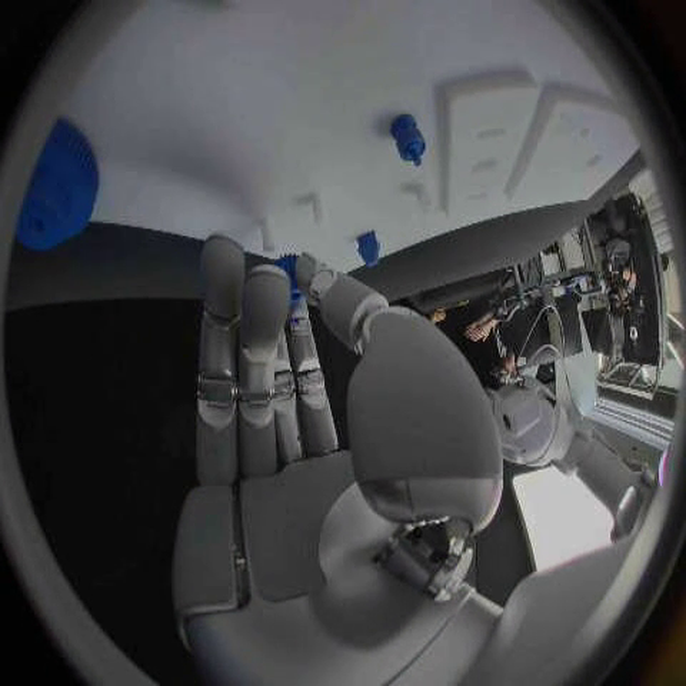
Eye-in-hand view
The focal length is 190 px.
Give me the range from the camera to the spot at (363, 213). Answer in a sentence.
The depth of the spot at (363, 213) is 14.1 cm.
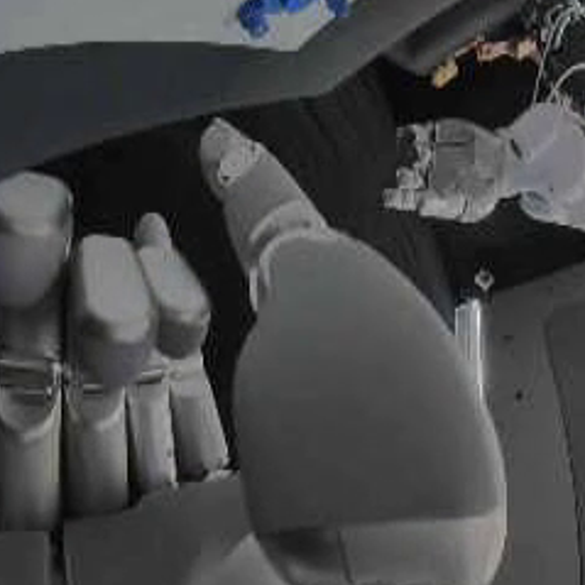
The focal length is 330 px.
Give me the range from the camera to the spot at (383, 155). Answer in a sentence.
The depth of the spot at (383, 155) is 211.0 cm.
